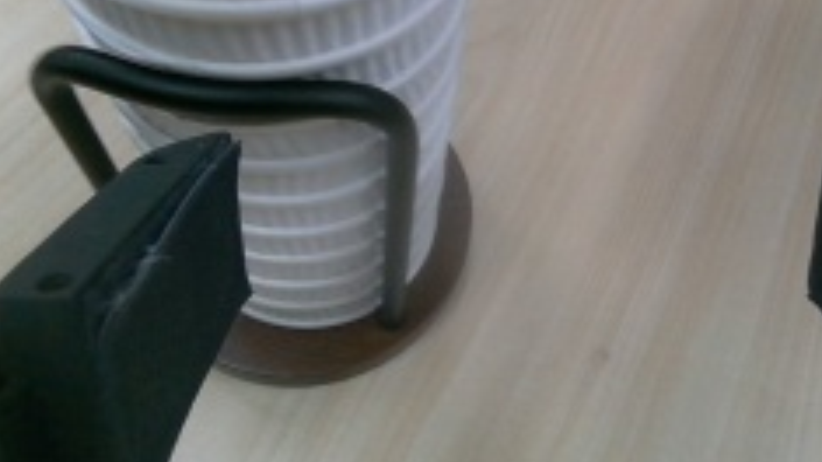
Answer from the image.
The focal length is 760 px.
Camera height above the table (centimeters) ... 22.8
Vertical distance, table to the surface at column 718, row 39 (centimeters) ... 0.0
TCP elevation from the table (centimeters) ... 13.5
